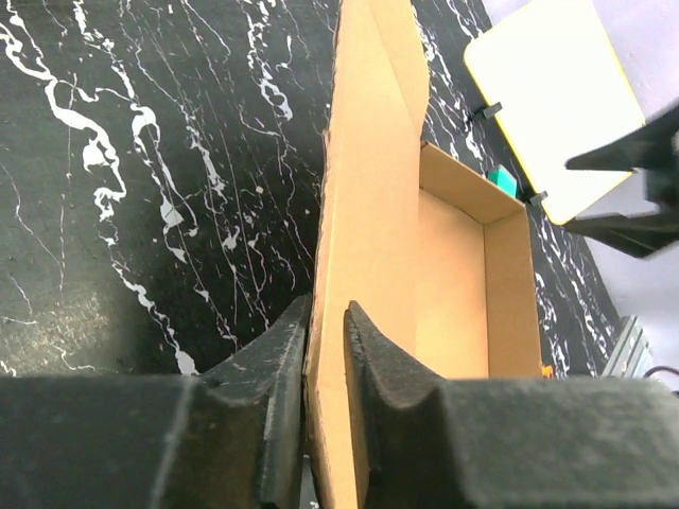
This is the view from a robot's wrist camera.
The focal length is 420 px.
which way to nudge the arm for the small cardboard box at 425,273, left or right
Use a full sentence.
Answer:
Relative to my fingers, the small cardboard box at 425,273 is on my right.
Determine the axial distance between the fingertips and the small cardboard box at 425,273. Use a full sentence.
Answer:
Projected onto the approach axis, the distance from the fingertips to the small cardboard box at 425,273 comes to 0.196 m.
